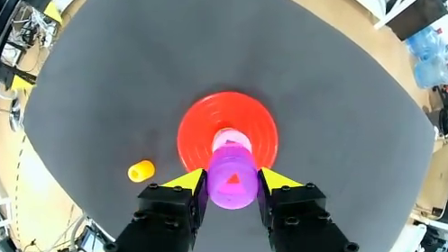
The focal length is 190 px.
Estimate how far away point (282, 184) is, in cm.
9.5
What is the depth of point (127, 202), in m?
0.29
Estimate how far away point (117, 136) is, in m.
0.31
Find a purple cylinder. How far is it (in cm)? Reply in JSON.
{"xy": [233, 171], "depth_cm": 10.5}
